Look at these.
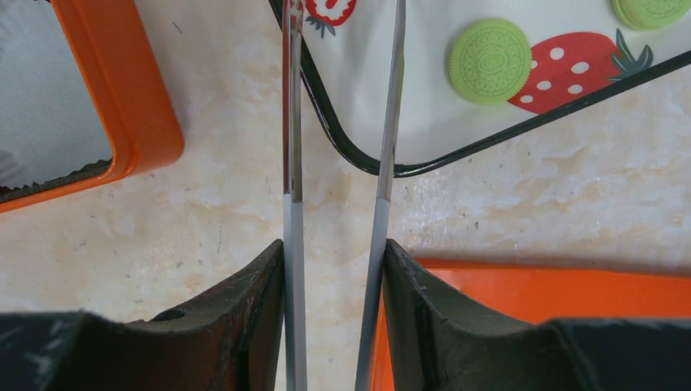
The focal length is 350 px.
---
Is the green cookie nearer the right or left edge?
right
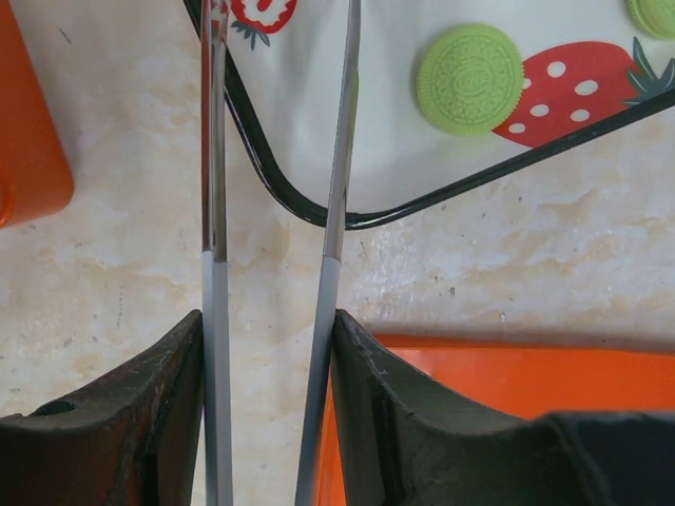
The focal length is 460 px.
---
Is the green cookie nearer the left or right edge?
right
